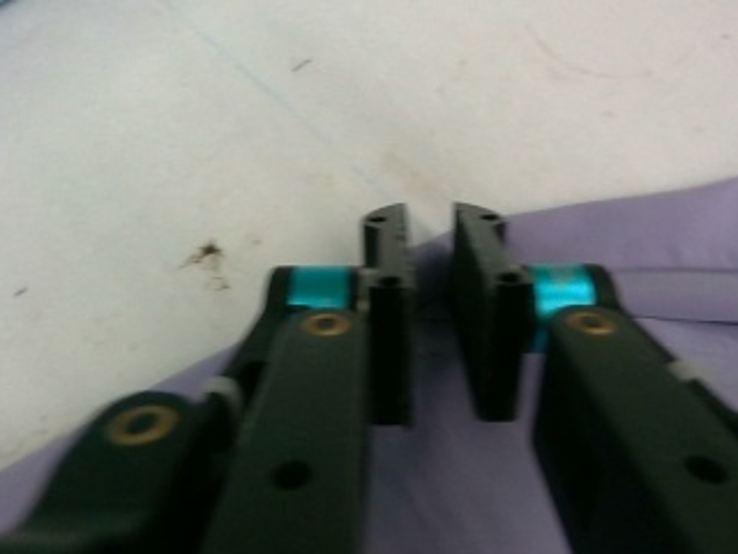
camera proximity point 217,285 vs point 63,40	point 217,285
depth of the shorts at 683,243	10.1cm
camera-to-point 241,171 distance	12.6cm
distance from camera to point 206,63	13.9cm
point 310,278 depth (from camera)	9.1cm
